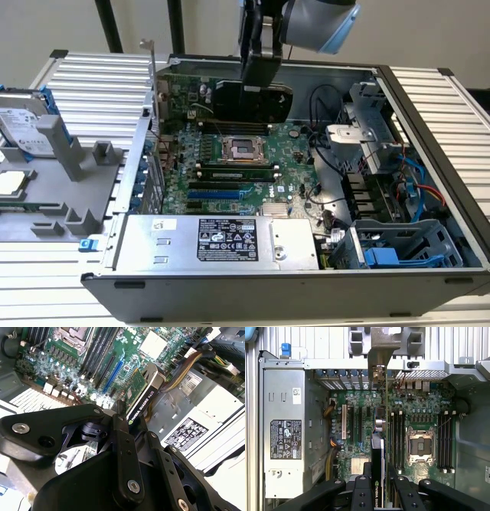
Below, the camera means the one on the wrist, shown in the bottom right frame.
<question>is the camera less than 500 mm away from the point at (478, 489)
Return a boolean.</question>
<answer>true</answer>
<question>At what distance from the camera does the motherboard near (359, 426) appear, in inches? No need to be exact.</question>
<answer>15 in</answer>
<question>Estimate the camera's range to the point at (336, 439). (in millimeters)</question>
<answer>384 mm</answer>
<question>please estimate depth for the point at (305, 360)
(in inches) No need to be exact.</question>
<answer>9 in</answer>
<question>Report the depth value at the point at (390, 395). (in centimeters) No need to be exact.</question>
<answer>39 cm</answer>
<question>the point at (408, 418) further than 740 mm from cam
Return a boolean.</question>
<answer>false</answer>
